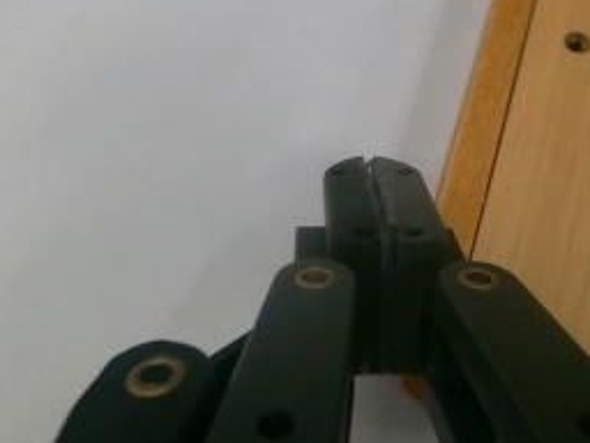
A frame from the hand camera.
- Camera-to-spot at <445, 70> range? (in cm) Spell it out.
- fourteen centimetres
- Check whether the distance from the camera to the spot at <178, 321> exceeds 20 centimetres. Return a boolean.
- false
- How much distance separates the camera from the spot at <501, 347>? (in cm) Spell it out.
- six centimetres
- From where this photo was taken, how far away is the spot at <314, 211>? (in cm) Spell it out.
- thirteen centimetres
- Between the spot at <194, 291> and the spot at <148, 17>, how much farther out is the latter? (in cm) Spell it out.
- three centimetres
